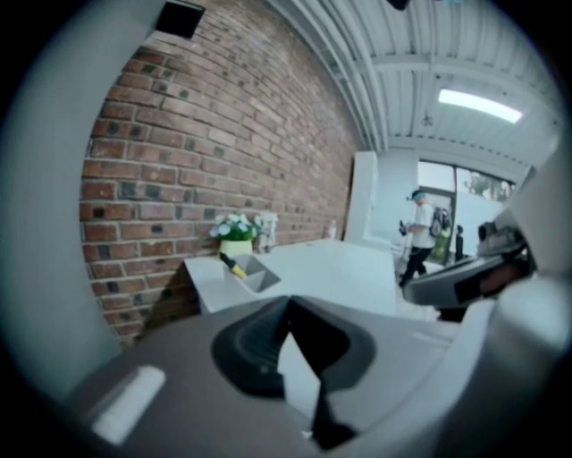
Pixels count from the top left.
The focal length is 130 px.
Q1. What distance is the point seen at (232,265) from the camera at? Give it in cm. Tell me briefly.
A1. I'd estimate 21.9 cm.

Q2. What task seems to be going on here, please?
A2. Possibly handling tabletop items with a gripper

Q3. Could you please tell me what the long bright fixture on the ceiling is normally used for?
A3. Lighting the room

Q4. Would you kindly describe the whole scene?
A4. A wide-angle view shows a room with a red brick wall and a white table holding flowers in a yellowish pot and a grey open container with a yellow and black object. A dark gripper is in the foreground. A person in a light top and dark trousers stands in the background near large windows.

